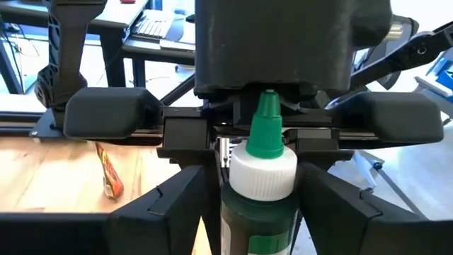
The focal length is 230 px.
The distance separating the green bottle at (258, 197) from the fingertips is 2 cm.
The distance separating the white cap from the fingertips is 2 cm.
